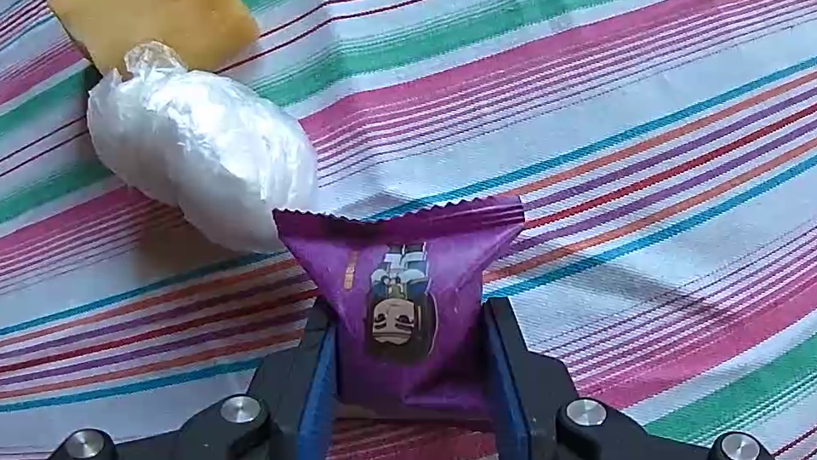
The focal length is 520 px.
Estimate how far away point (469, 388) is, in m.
0.109
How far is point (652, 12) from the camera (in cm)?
15.5
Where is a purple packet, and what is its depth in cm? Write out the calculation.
Location: (402, 278)
Edge pixels: (399, 215), (411, 417)
Size in the image = √((411 − 399)² + (417 − 215)²) = 202 px
Real size ≈ 4.6 cm
Depth = focal length × real size / size in the image = 520 × 4.6 / 202 = 11.8 cm
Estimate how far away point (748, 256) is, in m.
0.124
